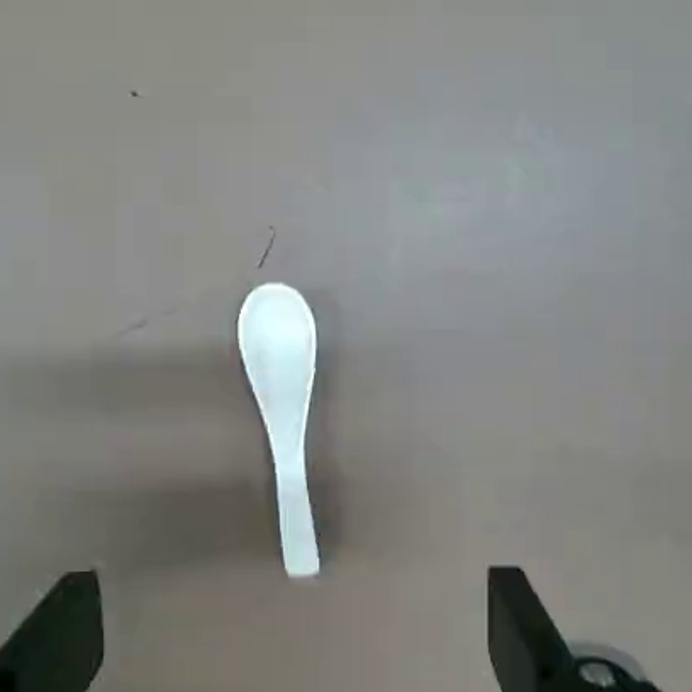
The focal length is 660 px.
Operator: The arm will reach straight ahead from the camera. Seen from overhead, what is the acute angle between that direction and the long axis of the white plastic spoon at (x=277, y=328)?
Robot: 2 deg
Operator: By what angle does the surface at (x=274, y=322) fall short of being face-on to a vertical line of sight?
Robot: 1 deg
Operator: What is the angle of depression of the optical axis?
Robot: 85 deg
